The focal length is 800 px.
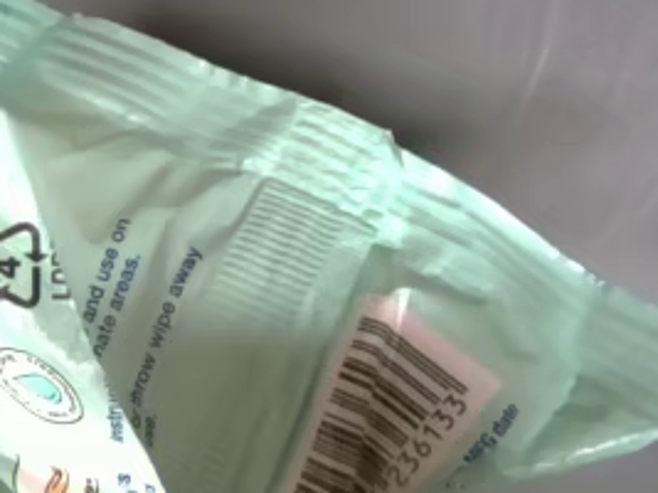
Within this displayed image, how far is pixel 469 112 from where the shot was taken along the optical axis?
124 mm

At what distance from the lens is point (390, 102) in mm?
123

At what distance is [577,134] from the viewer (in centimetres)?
12.5

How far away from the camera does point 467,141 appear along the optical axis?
0.125 m

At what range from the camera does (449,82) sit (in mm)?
122

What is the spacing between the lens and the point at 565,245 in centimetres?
13.1

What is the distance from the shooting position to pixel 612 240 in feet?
0.427

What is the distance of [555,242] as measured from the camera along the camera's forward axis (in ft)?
0.428

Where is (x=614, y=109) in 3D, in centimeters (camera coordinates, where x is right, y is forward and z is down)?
(4.2, 12.3, -2.0)

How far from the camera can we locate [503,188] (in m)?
0.128
